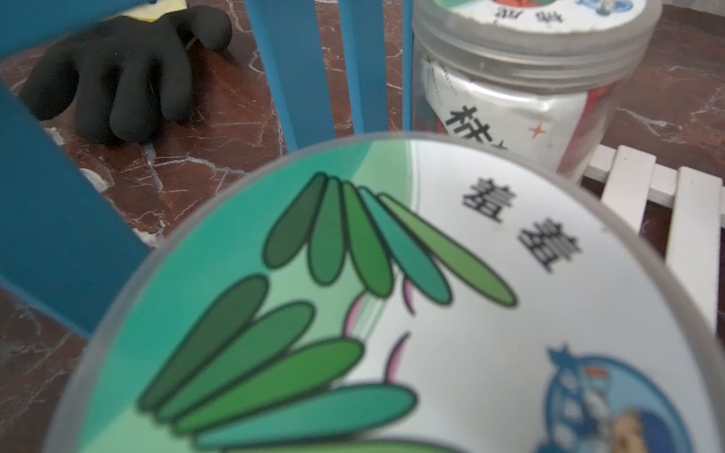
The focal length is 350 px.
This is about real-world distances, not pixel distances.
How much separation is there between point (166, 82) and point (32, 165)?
0.225 metres

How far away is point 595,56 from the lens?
9.2 cm

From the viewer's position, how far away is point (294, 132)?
0.121 m

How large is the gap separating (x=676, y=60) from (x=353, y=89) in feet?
0.999

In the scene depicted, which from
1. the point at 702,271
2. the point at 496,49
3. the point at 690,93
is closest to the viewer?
the point at 496,49

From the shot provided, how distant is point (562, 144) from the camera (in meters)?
0.117

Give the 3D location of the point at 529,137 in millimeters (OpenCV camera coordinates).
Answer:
(58, -29, 115)

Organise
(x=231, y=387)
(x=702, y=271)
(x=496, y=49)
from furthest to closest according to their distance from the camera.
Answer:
1. (x=702, y=271)
2. (x=496, y=49)
3. (x=231, y=387)

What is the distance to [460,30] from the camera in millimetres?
102

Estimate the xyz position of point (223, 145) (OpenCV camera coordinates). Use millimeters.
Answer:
(-90, -52, 246)

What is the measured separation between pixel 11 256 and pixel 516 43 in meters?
0.124

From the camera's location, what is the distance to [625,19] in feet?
0.308

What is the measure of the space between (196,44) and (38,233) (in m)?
0.314

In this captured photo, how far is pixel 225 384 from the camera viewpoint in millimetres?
67

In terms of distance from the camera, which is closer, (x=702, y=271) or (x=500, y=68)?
(x=500, y=68)

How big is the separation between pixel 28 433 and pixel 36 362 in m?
0.028

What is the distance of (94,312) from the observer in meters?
0.094

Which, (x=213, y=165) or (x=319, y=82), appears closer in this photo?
(x=319, y=82)

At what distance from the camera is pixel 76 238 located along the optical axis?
8.3 cm

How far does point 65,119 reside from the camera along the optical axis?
272 millimetres

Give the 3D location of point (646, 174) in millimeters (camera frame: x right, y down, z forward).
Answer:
(151, -26, 169)

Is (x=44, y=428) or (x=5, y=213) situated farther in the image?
(x=44, y=428)

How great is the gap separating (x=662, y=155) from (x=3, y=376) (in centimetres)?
35.1
